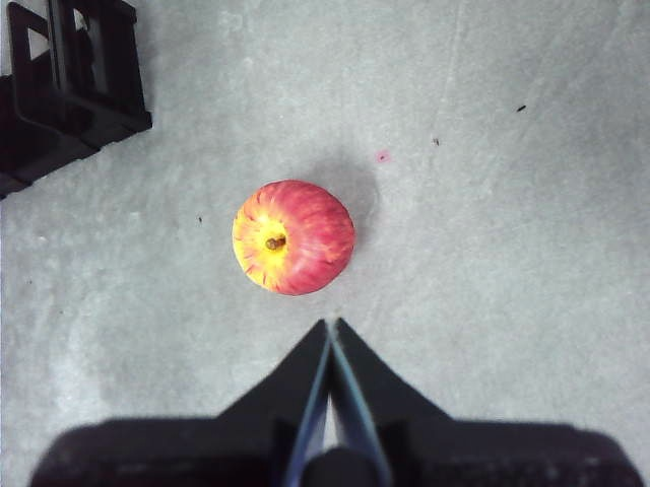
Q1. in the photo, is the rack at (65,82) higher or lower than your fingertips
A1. Higher

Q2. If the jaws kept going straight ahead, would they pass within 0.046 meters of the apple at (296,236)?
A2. Yes

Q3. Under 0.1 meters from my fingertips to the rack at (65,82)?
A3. No

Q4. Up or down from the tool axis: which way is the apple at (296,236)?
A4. down

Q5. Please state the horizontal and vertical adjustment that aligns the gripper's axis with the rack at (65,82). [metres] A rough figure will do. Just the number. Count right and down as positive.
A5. (-0.20, -0.06)

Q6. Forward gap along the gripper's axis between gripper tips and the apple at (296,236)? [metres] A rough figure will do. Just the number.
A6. 0.13

